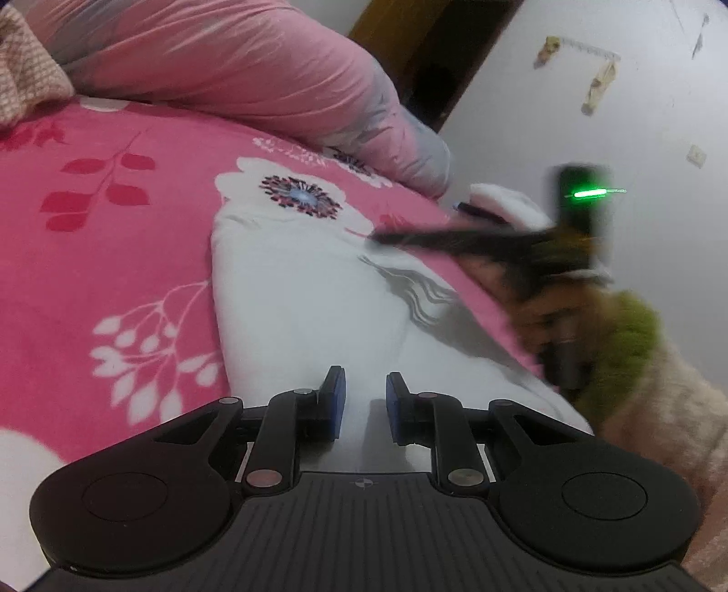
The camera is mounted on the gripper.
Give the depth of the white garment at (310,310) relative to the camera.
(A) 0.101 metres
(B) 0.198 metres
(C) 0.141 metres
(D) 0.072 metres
B

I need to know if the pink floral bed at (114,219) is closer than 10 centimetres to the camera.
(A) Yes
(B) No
B

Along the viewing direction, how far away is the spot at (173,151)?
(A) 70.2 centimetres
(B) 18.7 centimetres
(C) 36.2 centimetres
C

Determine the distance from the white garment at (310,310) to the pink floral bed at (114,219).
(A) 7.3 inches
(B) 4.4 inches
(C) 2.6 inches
A

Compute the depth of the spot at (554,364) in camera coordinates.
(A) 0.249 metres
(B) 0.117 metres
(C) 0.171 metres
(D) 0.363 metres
A

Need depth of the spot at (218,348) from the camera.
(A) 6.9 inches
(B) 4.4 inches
A

